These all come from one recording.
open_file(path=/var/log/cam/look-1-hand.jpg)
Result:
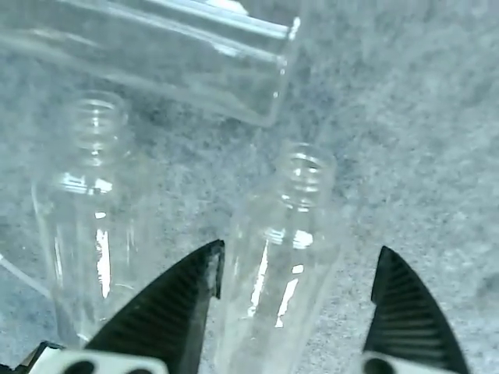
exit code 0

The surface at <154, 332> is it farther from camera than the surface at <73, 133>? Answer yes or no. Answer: no
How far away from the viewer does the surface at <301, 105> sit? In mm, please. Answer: about 127 millimeters
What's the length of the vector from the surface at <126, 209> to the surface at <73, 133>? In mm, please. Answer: about 41 millimeters
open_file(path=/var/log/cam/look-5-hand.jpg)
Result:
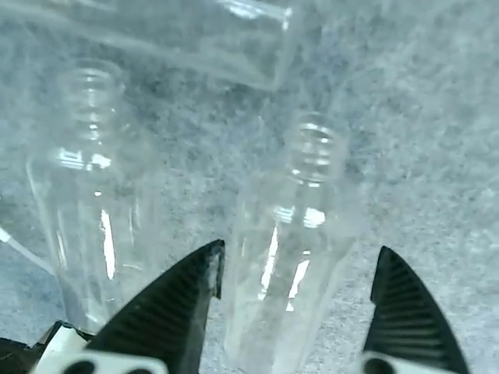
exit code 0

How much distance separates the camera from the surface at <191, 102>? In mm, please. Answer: about 129 millimeters
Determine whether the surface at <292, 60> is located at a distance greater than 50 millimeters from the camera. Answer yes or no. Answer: yes
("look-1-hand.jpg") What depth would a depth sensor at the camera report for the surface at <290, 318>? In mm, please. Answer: about 189 millimeters
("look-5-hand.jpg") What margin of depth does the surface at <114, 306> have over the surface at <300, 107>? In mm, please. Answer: about 92 millimeters
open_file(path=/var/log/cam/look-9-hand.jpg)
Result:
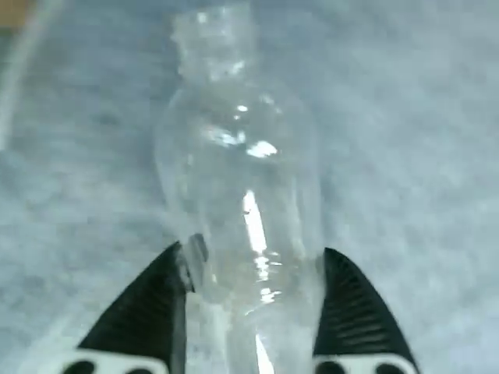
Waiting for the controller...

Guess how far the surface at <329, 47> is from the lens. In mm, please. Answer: about 104 millimeters
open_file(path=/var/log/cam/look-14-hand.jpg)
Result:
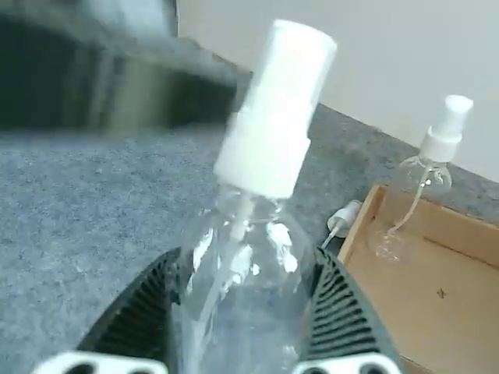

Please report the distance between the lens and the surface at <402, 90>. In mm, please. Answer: about 443 millimeters
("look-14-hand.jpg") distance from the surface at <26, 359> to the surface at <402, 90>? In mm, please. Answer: about 461 millimeters
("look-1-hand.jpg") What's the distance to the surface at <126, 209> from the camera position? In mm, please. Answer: about 165 millimeters
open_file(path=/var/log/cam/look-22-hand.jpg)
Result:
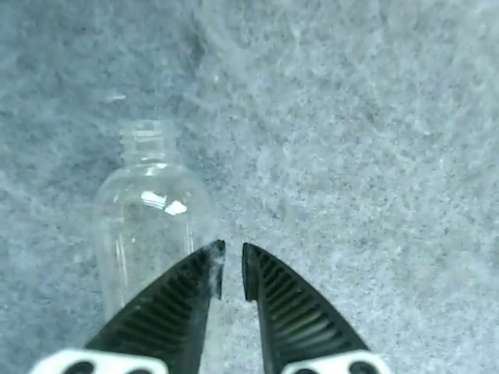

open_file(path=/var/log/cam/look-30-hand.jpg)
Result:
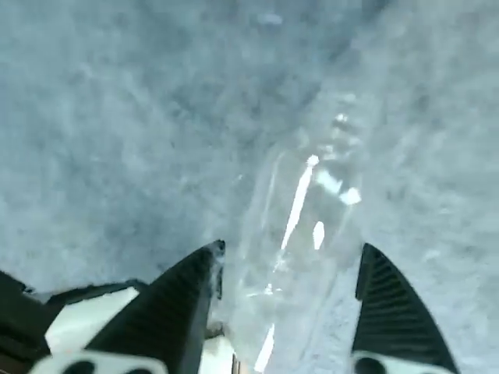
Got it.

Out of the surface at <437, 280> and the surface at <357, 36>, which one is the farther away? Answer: the surface at <437, 280>
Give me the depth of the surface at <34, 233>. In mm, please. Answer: about 170 millimeters
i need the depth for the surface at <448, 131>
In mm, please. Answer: about 125 millimeters
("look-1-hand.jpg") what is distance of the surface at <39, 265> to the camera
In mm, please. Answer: about 195 millimeters
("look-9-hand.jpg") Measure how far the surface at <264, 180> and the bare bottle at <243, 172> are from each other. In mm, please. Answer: about 8 millimeters
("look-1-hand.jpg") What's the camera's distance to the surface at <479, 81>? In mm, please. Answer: about 115 millimeters
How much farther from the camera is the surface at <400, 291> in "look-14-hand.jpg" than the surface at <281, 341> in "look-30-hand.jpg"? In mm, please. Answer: 105 millimeters
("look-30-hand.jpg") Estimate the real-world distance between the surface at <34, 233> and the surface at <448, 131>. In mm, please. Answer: about 186 millimeters
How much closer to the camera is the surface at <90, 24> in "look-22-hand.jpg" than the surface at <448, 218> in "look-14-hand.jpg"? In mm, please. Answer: 179 millimeters
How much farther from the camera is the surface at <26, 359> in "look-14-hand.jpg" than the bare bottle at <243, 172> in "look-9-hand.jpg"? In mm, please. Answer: 113 millimeters
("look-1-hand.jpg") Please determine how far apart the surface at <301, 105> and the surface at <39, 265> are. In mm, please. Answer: about 169 millimeters
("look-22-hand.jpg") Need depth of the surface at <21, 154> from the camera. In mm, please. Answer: about 138 millimeters
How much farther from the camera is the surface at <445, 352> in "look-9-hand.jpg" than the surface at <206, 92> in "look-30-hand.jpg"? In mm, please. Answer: 31 millimeters
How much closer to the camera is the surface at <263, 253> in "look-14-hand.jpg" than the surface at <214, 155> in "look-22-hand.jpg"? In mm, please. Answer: 41 millimeters
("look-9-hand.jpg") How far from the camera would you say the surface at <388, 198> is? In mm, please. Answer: about 125 millimeters
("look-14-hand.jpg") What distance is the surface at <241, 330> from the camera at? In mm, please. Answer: about 111 millimeters
